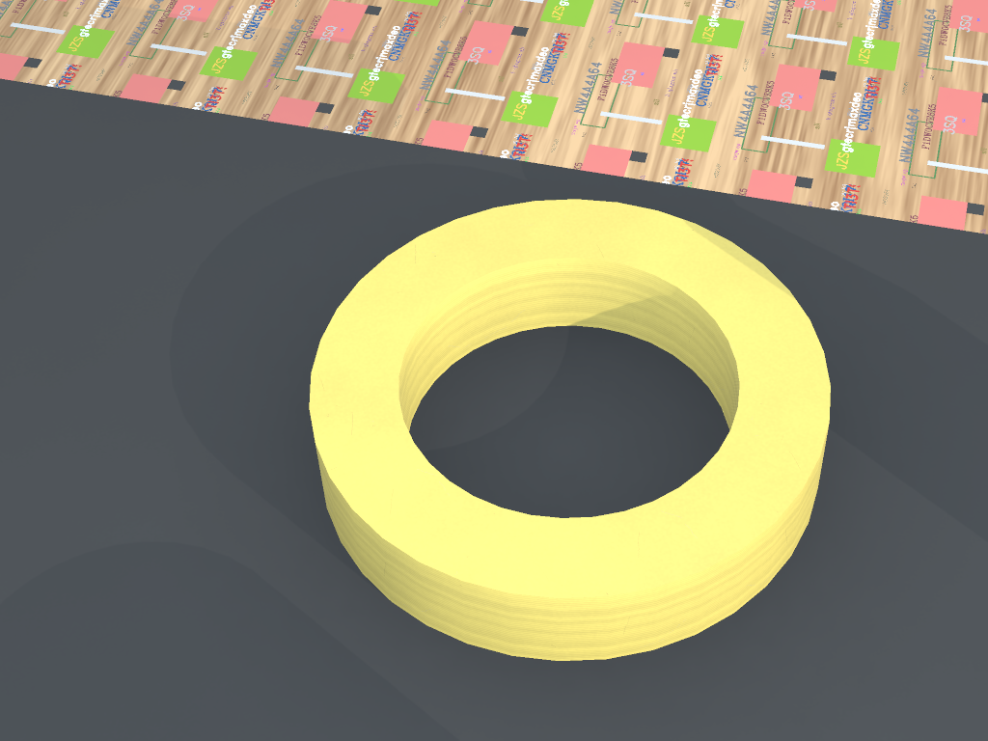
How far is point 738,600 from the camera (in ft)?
1.25

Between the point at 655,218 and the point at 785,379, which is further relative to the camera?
the point at 655,218

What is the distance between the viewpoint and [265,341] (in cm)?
44.0

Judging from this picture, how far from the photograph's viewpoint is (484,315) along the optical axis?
0.43 m

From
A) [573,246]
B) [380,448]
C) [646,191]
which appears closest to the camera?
[380,448]

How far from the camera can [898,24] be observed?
68.42 inches

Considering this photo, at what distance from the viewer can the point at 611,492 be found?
1.331ft

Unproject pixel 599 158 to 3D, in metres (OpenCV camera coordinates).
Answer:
(0.097, -0.194, 1.627)

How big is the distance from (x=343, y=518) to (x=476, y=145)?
4.205ft

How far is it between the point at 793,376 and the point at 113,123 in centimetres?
21.1

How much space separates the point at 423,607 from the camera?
0.38 meters

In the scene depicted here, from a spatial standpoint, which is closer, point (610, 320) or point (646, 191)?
point (610, 320)

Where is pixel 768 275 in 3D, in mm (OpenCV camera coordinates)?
(64, -22, 415)

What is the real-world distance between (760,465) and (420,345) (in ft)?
0.28

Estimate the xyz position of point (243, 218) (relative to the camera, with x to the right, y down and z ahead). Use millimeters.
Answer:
(-66, -40, 468)

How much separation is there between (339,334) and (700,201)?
0.11 meters

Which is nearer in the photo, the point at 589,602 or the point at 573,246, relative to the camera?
the point at 589,602

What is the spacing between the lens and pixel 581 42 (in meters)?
1.74

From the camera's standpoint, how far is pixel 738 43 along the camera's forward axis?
1.73 meters

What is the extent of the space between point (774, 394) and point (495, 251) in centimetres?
7.7

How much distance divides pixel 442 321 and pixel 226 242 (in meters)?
0.08

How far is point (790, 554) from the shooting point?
392mm

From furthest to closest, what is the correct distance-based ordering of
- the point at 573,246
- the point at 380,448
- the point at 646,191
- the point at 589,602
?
the point at 646,191
the point at 573,246
the point at 380,448
the point at 589,602
